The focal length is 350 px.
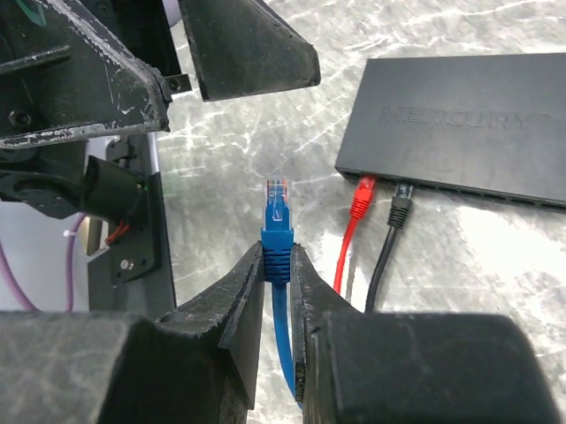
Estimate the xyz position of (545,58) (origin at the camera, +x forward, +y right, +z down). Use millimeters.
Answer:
(225, 168, -99)

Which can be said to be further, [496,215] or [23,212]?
[23,212]

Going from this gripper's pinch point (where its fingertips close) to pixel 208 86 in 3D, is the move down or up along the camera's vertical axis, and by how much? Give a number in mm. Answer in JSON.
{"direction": "up", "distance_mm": 79}

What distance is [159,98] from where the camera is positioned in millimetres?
86

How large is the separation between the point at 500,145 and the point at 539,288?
94 millimetres

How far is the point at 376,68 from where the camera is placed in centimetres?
28.5

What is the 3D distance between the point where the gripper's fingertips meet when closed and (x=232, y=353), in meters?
0.083

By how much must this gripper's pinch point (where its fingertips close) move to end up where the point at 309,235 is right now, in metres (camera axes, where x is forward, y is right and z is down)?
(0.149, 0.023, 0.003)

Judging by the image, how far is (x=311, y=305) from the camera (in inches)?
3.32

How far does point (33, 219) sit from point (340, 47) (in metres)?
0.502

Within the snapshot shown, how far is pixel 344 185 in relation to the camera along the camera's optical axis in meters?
0.296

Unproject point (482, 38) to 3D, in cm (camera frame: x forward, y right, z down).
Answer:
(27.5, 15.4, -13.7)

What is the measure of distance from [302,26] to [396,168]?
0.213 meters

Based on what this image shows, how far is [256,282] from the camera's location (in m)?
0.107

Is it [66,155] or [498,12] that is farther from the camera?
[66,155]

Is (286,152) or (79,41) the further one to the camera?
(286,152)

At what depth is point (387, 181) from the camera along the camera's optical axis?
0.278 meters

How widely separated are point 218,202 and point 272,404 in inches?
7.56

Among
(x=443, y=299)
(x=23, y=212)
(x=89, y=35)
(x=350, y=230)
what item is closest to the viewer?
(x=89, y=35)

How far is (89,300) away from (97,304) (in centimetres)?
1.6

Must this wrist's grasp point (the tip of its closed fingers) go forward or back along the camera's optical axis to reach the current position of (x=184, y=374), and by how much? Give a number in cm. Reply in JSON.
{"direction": "back", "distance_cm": 10.0}

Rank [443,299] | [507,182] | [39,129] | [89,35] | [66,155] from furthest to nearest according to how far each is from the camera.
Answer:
1. [66,155]
2. [443,299]
3. [507,182]
4. [39,129]
5. [89,35]

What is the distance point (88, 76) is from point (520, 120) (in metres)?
0.242

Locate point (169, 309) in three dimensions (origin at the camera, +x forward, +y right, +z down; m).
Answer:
(0.344, -0.120, 0.099)

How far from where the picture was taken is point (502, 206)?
236 mm

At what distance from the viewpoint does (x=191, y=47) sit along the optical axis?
0.166 m

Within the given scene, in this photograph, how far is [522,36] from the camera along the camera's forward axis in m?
0.261
